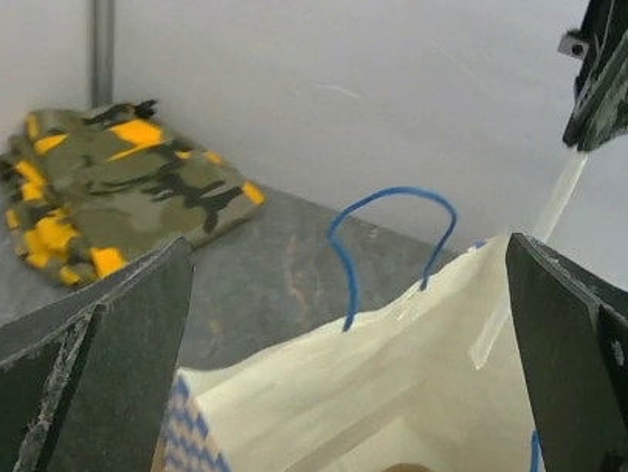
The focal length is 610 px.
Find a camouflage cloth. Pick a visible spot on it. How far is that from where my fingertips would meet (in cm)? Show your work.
Where the fingertips would meet: pixel (348, 252), depth ≈ 14.9 cm
Camouflage cloth: pixel (103, 185), depth ≈ 75.2 cm
Forward = object depth - fingertip depth = 75.2 - 14.9 = 60.3 cm
Right of the fingertips ≈ -31.1 cm
Down from the fingertips ≈ -0.7 cm
Distance = √(forward² + right² + down²) = √(60.3² + (-31.1)² + (-0.7)²) = 67.9 cm
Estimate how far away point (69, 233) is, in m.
0.697
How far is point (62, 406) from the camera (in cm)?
8.4
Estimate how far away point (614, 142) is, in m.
0.785
